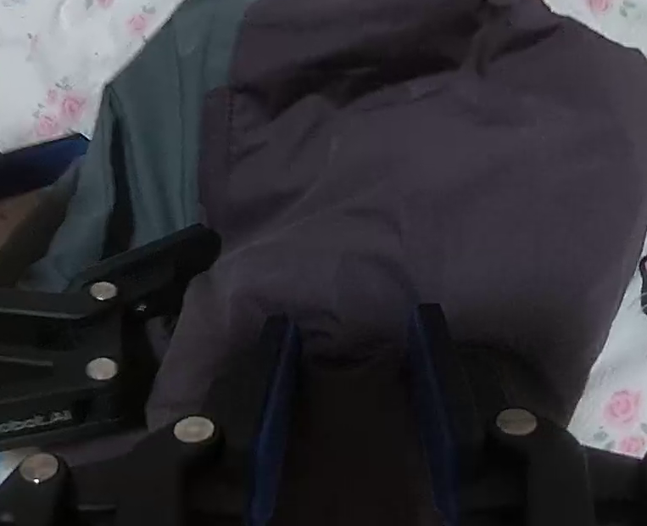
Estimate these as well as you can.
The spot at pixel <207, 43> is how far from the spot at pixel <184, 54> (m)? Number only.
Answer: 0.012
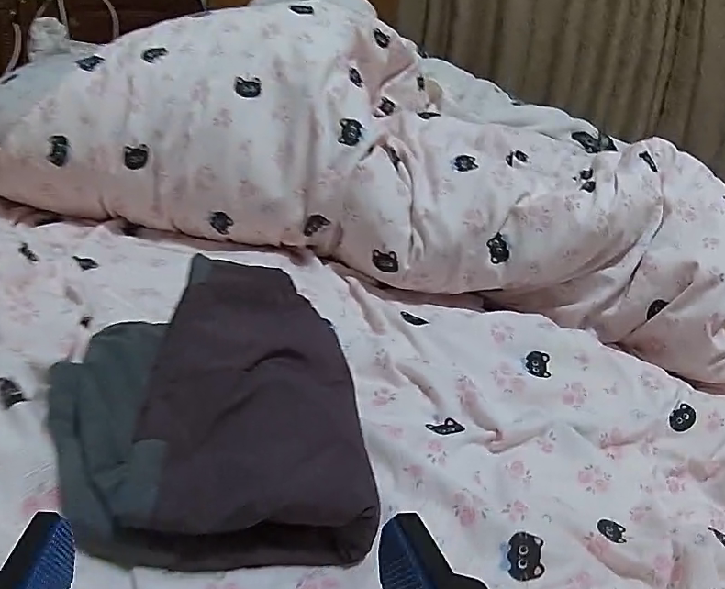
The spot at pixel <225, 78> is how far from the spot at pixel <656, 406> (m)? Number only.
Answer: 0.565
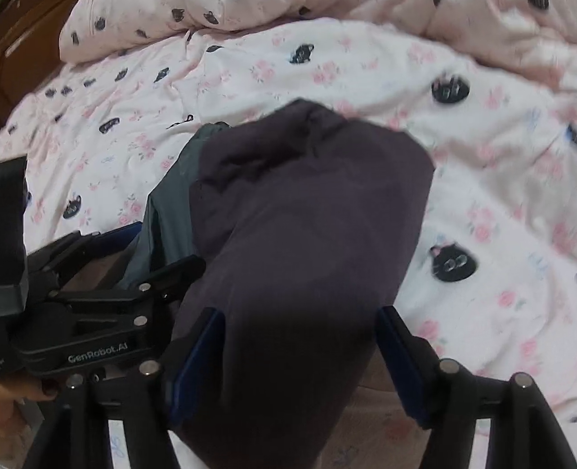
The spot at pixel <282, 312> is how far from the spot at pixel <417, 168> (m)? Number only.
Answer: 0.097
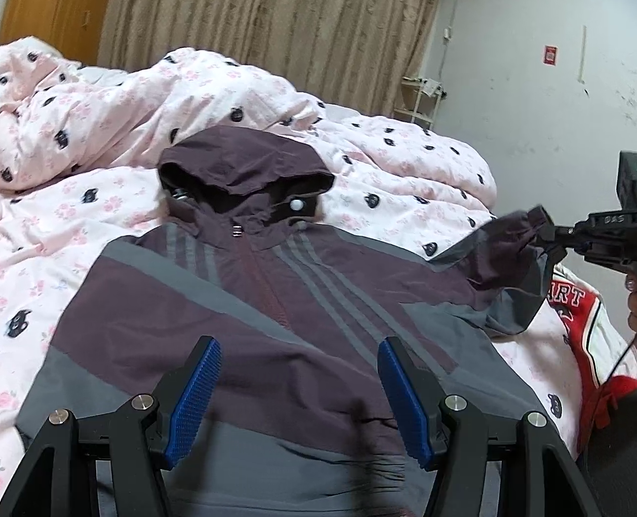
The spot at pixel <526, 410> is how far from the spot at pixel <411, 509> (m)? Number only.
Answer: 0.128
